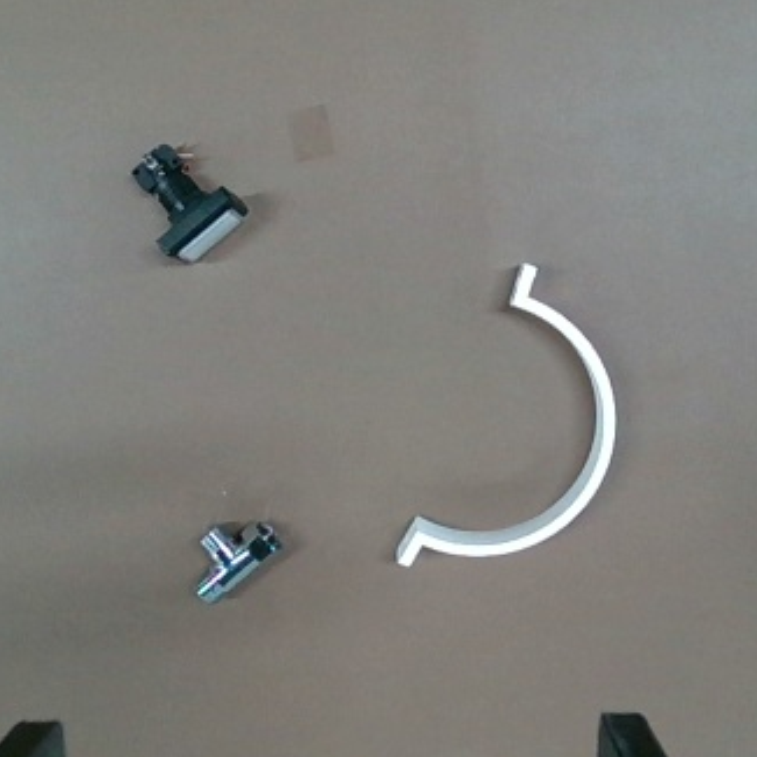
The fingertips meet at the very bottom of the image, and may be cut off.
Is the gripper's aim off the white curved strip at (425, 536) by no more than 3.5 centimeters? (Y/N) N
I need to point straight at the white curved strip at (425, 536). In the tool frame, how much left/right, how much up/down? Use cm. right by 2.8 centimeters, then down by 5.6 centimeters
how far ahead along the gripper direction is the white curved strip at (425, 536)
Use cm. 37.8 centimeters
